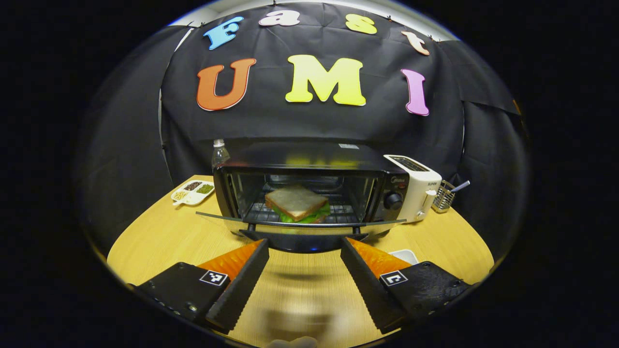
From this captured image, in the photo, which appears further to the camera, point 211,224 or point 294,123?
point 294,123

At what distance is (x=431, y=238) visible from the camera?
282mm

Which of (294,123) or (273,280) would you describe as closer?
(273,280)

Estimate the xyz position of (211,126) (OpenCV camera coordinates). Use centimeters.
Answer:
(-43.5, -25.3, 56.1)

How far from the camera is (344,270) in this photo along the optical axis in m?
0.24

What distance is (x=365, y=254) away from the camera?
105 millimetres

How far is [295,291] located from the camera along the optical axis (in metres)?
0.19

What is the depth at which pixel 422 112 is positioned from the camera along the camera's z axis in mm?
547

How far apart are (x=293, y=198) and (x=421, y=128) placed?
731 millimetres

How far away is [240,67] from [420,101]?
2.905ft

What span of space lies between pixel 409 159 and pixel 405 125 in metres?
0.29

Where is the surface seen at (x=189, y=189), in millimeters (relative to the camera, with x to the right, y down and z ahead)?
(-428, 53, 438)

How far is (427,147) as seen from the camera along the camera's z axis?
2.044ft

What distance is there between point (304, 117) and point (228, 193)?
46.6 centimetres

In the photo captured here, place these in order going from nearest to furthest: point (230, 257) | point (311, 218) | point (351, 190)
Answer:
point (230, 257) → point (311, 218) → point (351, 190)

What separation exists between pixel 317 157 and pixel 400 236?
302mm

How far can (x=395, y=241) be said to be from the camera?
29.4 cm

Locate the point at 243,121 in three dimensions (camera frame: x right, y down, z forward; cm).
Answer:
(-26.7, -26.3, 56.7)

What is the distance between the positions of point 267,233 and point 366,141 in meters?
0.60

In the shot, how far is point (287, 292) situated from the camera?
0.19 meters

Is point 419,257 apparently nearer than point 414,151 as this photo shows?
Yes

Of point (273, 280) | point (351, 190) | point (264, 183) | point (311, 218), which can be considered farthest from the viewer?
point (264, 183)

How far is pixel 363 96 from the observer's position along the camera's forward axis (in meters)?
0.56
